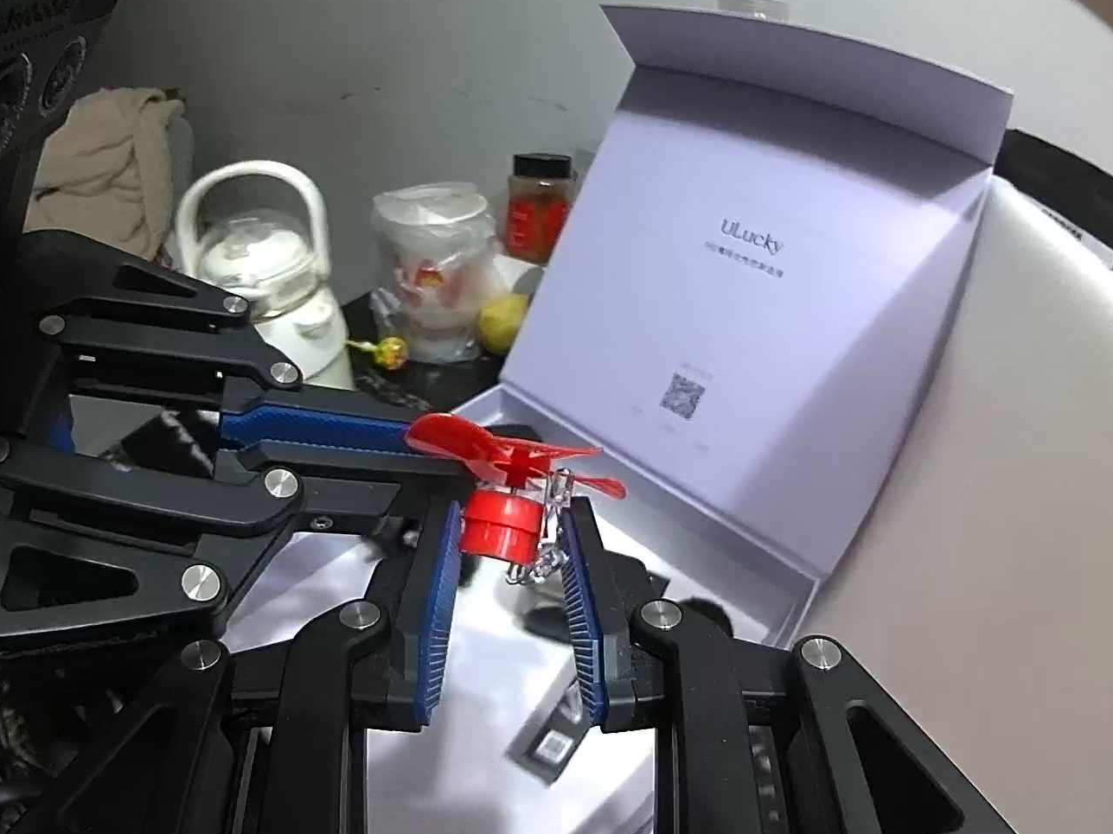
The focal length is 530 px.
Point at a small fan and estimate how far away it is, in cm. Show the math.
Location: (508, 524)
Edge pixels: (494, 557), (521, 439)
Span in the image = √((521 − 494)² + (557 − 439)²) = 121 px
Real span ≈ 2.8 cm
Depth = focal length × real span ÷ span in the image = 530 × 2.8 ÷ 121 = 12.3 cm
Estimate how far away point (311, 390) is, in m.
0.121
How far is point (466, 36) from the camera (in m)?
0.502
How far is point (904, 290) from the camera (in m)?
0.195
